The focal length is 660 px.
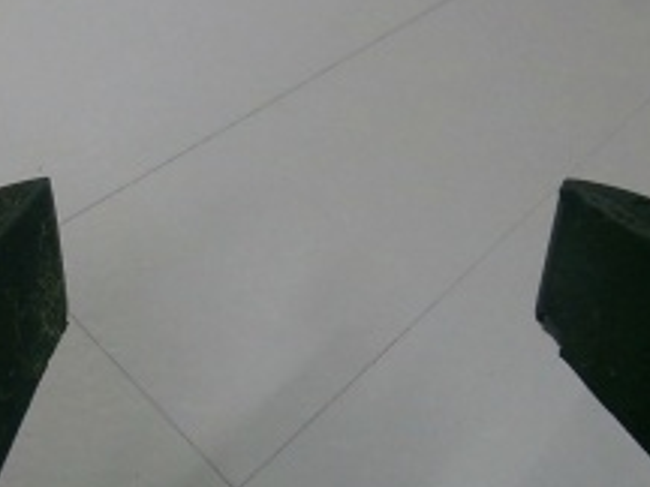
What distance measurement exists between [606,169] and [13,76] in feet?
0.687

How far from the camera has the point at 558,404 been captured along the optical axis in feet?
0.564

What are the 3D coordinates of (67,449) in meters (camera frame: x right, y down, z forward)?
(-0.059, 0.047, 0.142)

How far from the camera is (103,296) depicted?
171mm

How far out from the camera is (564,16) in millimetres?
301

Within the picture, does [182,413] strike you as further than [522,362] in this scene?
No

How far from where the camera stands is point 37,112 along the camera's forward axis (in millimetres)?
213

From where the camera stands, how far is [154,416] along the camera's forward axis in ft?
0.496

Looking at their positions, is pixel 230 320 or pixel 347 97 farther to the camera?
pixel 347 97

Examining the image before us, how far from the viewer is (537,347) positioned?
0.183m

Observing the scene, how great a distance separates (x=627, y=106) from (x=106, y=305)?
0.208m

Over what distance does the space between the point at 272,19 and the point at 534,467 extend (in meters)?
0.194

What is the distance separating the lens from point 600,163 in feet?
0.781

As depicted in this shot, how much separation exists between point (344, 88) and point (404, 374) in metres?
0.118

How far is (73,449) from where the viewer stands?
143 millimetres

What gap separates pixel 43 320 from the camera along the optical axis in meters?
0.095

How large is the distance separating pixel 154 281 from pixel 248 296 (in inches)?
1.03

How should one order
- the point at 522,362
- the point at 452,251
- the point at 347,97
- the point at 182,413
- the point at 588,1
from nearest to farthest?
the point at 182,413, the point at 522,362, the point at 452,251, the point at 347,97, the point at 588,1

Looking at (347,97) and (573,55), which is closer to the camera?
(347,97)

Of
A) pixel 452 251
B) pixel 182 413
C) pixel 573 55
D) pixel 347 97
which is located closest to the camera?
pixel 182 413

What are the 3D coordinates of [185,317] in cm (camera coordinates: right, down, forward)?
(-3.7, 2.0, 17.1)

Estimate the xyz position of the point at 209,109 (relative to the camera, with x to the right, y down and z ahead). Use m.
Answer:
(-0.041, -0.046, 0.226)

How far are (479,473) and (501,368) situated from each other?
3.1 centimetres
